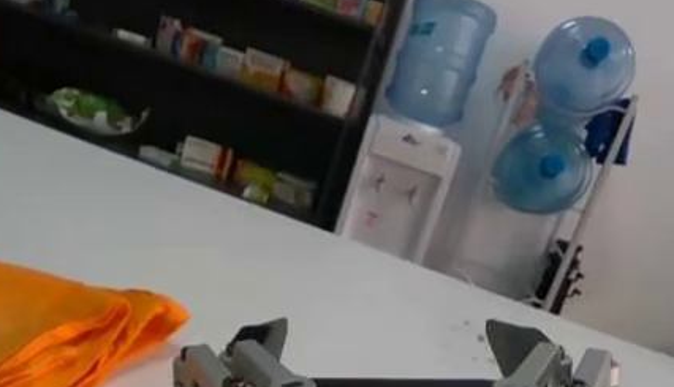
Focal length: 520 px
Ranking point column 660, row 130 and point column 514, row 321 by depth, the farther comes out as point column 660, row 130.
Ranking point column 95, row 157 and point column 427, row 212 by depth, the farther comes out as point column 427, row 212.
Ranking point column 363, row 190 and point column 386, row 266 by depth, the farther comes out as point column 363, row 190.
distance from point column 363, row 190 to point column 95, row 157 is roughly 1.02 metres
